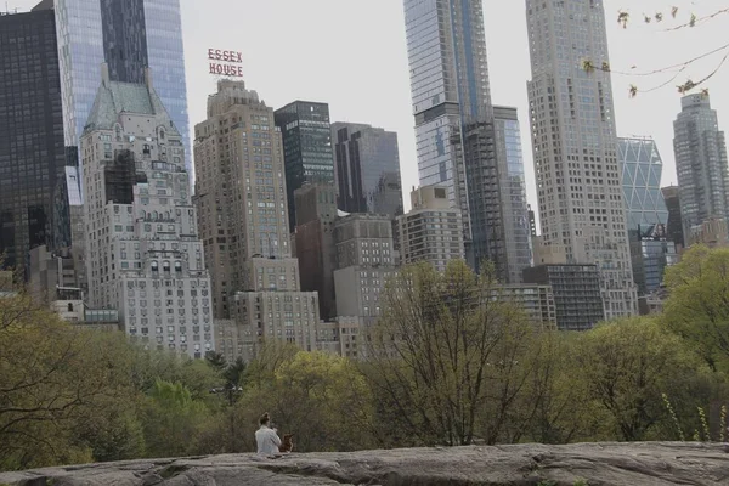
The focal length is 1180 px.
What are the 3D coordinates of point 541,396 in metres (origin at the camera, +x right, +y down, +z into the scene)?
(8.08, 7.02, 53.91)

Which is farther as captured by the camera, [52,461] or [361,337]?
[361,337]

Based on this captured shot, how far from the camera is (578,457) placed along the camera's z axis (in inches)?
989

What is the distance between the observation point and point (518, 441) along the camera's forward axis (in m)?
54.0

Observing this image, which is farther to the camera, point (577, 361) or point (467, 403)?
point (577, 361)

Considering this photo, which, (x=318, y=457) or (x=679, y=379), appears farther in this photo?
(x=679, y=379)

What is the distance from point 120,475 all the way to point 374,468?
5.38m

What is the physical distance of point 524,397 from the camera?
55469 mm

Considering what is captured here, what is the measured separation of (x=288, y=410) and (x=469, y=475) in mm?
46868

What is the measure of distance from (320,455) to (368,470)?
186 centimetres

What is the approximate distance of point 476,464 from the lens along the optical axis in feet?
81.6

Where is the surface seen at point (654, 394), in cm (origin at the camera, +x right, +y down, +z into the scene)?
(1561, 815, 6353)

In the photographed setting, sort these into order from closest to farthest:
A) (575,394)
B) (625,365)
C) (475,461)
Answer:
(475,461)
(575,394)
(625,365)

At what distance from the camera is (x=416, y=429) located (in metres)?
53.9

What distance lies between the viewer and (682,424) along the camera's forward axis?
6175 centimetres

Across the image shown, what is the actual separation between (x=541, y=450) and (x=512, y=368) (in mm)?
29182

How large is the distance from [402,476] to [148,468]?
5.59 metres

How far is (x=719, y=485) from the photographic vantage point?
24.3 m

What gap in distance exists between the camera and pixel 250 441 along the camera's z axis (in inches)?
2660

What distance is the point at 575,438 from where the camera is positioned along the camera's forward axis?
56.7 meters

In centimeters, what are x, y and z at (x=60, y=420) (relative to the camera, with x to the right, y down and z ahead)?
(-1207, 706, 4678)

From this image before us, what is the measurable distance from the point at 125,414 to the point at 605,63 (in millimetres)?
61559

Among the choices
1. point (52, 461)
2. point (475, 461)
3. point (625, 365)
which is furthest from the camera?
point (625, 365)
